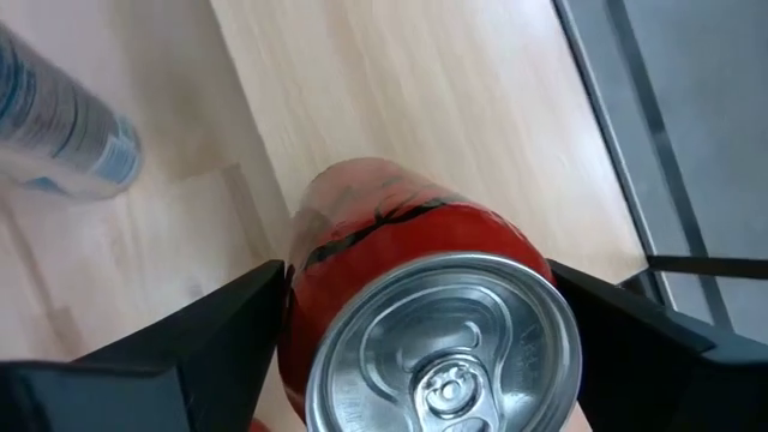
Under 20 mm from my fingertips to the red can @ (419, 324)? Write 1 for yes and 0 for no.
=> 0
